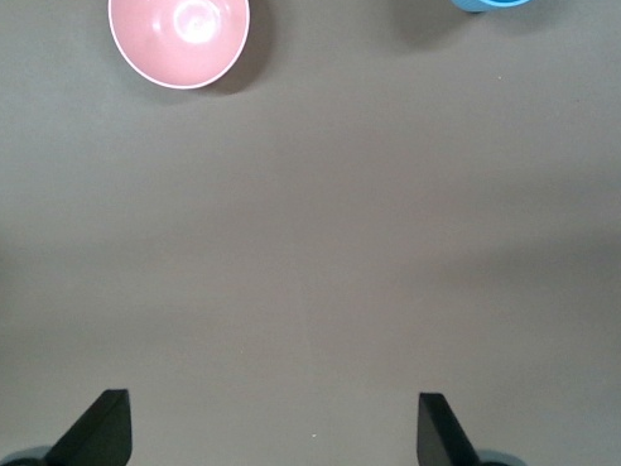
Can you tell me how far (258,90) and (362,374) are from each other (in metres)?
0.351

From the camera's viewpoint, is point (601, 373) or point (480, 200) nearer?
point (480, 200)

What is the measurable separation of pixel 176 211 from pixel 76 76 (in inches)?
7.13

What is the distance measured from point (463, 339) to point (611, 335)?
0.166 meters

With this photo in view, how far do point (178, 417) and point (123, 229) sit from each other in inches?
9.94

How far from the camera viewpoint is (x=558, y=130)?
504 mm

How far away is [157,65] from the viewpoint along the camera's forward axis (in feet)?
1.596

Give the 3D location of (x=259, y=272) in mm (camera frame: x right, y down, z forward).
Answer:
(-59, 45, 568)

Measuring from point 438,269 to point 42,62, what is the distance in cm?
49.3

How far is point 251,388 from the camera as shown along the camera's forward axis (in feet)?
1.994

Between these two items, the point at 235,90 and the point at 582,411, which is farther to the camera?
the point at 582,411

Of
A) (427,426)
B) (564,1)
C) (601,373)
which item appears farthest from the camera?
(601,373)

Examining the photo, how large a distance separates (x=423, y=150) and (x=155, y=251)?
1.066 feet

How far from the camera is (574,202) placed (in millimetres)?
521

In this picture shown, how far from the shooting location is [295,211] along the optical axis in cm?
54.7

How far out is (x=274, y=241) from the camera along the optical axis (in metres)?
0.558

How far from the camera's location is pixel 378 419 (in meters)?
0.606

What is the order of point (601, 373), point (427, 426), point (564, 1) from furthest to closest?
point (601, 373), point (564, 1), point (427, 426)

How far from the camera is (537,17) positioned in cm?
47.8

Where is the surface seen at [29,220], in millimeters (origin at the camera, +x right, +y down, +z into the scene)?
(-332, -15, 574)

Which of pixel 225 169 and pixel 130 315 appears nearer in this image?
pixel 225 169

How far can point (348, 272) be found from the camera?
0.560 metres

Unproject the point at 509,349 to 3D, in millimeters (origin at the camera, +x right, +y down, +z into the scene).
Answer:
(232, 135, 569)
